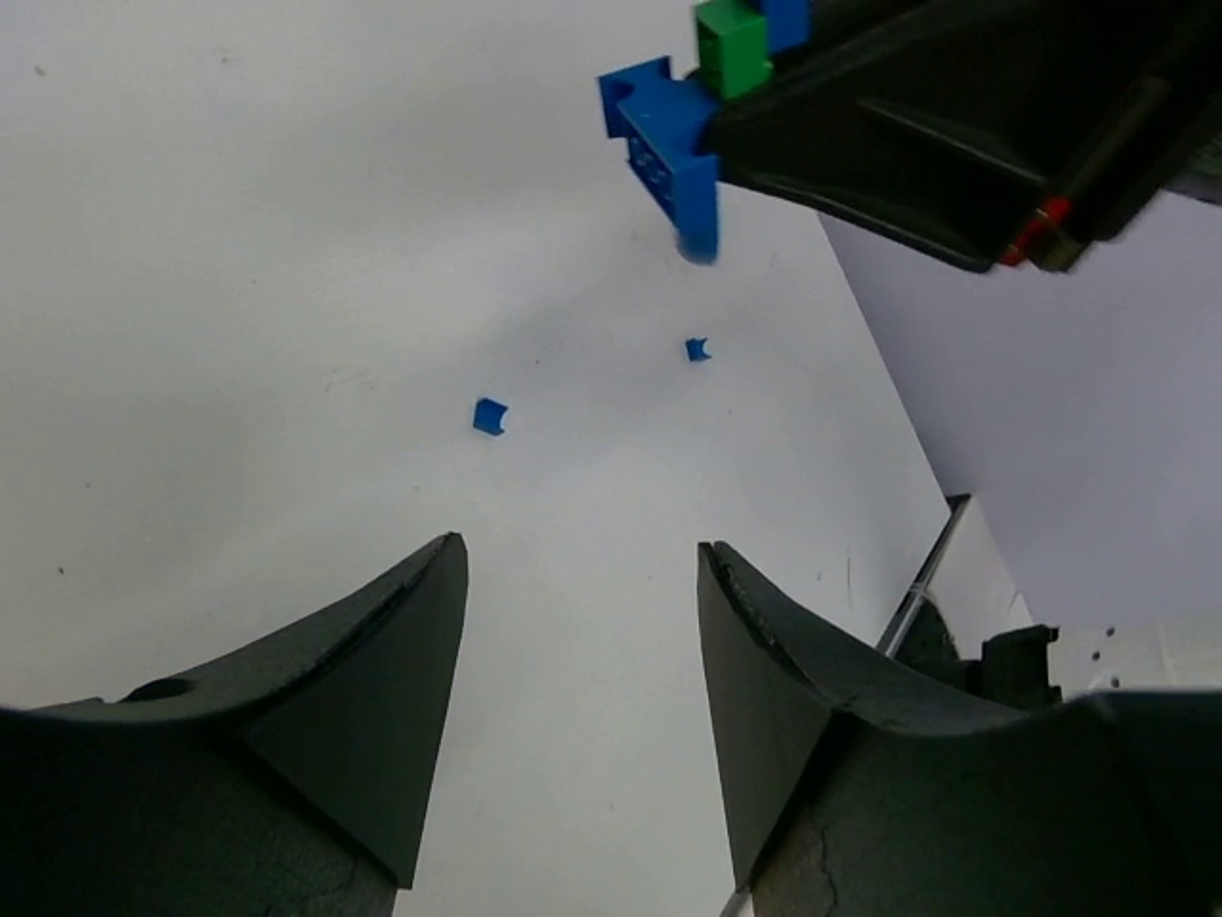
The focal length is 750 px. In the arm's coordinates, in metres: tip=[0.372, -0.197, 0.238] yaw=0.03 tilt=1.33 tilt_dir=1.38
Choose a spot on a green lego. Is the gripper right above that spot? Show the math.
Green lego: at (732, 33)
Going straight down, the gripper lands at: (241, 648)
Error right in the picture ≈ -0.002 m
Error up in the picture ≈ 0.096 m
Picture right, in the arm's axes = (cos(yaw), sin(yaw)) = (cos(0.03), sin(0.03)) = (1.000, 0.030)
Picture up, in the arm's axes = (-sin(yaw), cos(yaw)) = (-0.030, 1.000)
Move = error right × picture right + error up × picture up = -0.002 × (1.000, 0.030) + 0.096 × (-0.030, 1.000) = (-0.005, 0.096) m
Goal = tip + move = (0.372, -0.197) + (-0.005, 0.096) = (0.367, -0.101) m
Length of the move = √((-0.005)² + 0.096²) = 0.096 m
Lined up (within 0.02 m)? 0.096 ≥ 0.02, so no
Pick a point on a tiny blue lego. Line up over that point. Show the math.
Tiny blue lego: at (489, 411)
Going straight down, the gripper lands at: (241, 648)
Error right in the picture ≈ 0.106 m
Error up in the picture ≈ 0.138 m
Picture right, in the arm's axes = (cos(yaw), sin(yaw)) = (cos(0.03), sin(0.03)) = (1.000, 0.030)
Picture up, in the arm's axes = (-sin(yaw), cos(yaw)) = (-0.030, 1.000)
Move = error right × picture right + error up × picture up = 0.106 × (1.000, 0.030) + 0.138 × (-0.030, 1.000) = (0.102, 0.141) m
Goal = tip + move = (0.372, -0.197) + (0.102, 0.141) = (0.474, -0.056) m
Length of the move = √(0.102² + 0.141²) = 0.174 m
Lined up before moving (within 0.02 m)? 0.174 ≥ 0.02, so no
